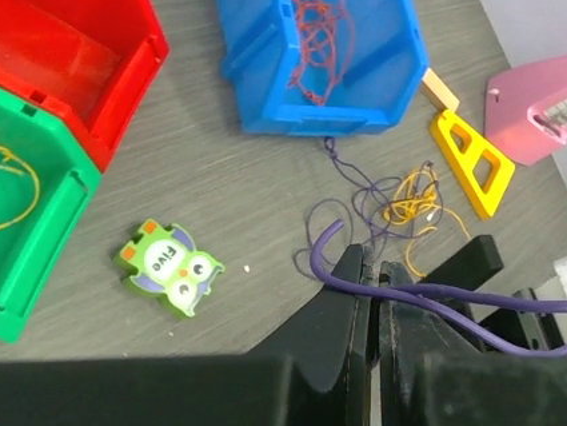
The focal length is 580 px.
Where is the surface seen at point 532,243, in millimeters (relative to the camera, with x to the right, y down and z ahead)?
(321, 40, 702)

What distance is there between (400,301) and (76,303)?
1.186 ft

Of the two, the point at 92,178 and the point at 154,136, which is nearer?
the point at 92,178

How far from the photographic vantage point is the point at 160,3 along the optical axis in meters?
0.519

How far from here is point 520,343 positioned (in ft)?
0.997

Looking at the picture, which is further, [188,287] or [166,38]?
[166,38]

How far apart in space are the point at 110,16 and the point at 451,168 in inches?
15.55

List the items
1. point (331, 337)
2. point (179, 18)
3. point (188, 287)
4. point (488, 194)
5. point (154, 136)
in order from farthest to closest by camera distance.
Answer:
1. point (488, 194)
2. point (179, 18)
3. point (154, 136)
4. point (188, 287)
5. point (331, 337)

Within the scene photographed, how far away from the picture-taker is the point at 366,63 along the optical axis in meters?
0.568

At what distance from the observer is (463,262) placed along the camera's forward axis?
0.315 m

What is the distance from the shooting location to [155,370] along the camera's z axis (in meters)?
0.036

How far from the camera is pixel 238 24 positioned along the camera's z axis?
516 millimetres

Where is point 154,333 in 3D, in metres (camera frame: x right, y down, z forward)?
(-0.091, 0.087, 0.444)

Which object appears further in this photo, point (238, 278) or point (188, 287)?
point (238, 278)

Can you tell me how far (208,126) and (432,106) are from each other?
0.959 feet

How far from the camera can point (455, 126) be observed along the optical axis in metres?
0.661

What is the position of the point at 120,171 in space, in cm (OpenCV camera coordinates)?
(-12.0, -3.2, 46.2)

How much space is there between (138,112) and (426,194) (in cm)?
30.9

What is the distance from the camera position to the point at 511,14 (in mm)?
804

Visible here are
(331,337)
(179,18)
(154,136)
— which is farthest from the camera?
(179,18)

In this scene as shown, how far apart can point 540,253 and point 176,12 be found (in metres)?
0.516

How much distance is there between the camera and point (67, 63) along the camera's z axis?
463 millimetres

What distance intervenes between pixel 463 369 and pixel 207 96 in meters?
0.502
